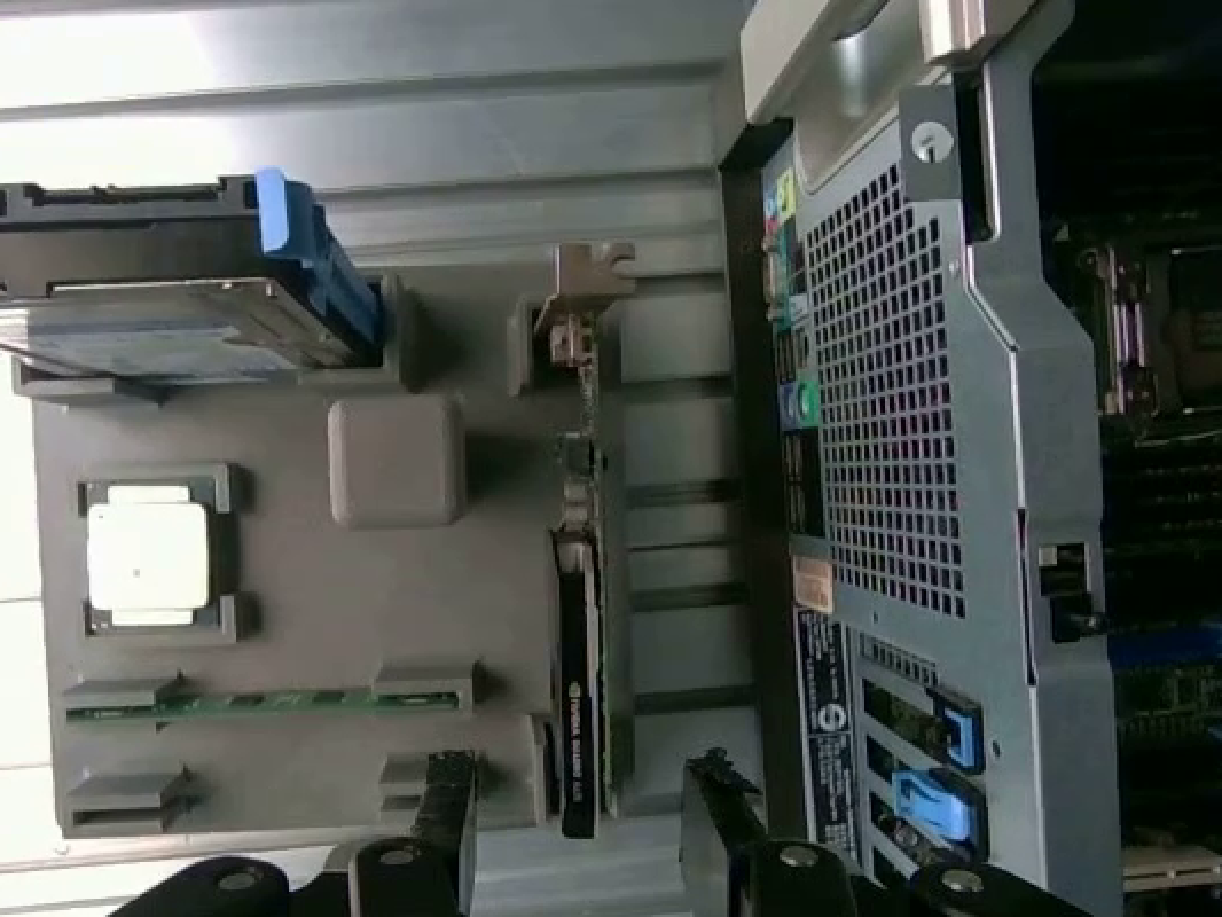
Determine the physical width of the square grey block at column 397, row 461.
2.9 cm
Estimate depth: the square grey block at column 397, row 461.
19.7 cm
